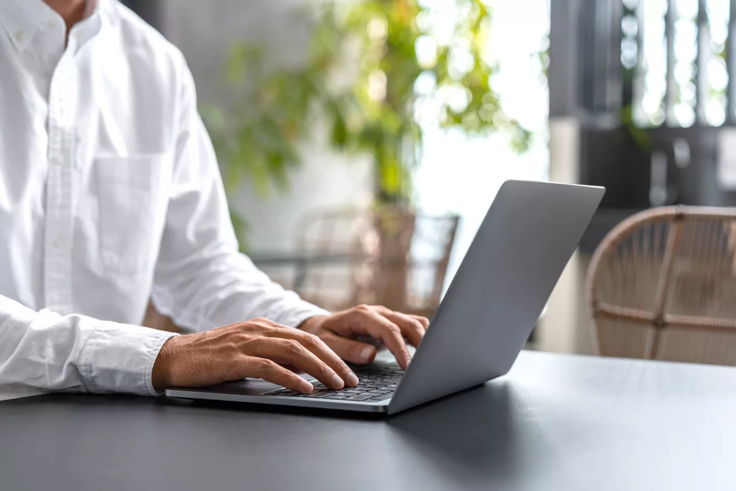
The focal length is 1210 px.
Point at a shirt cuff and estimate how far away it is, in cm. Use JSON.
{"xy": [121, 359], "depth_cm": 106.6}
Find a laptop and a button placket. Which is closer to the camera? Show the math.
Laptop: at (466, 310), depth ≈ 99.0 cm
Button placket: at (59, 188), depth ≈ 140.5 cm
Comparison: 99.0 < 140.5
Closer to the camera: laptop
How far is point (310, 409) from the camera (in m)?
0.996
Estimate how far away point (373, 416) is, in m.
0.977
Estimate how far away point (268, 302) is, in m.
1.407
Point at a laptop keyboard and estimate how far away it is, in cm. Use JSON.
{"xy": [363, 390], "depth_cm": 104.6}
